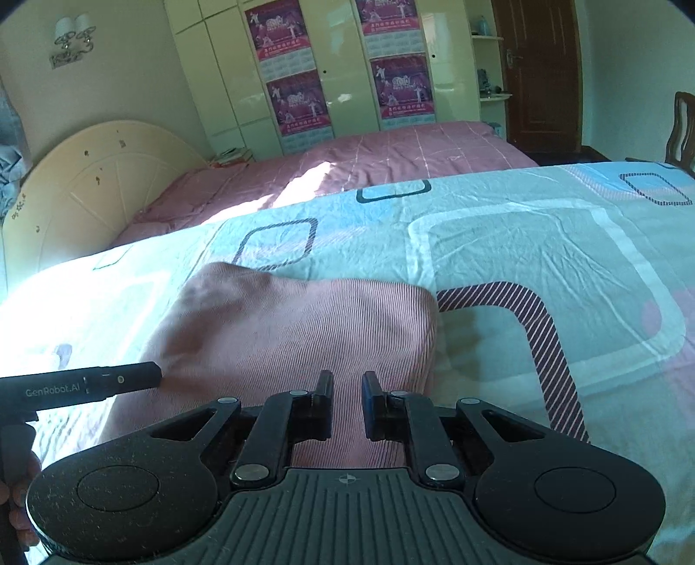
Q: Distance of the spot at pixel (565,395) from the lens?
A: 0.6 feet
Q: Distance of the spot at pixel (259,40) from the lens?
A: 5.5 feet
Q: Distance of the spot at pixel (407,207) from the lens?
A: 1.3 feet
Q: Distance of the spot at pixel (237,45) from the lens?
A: 5.5 feet
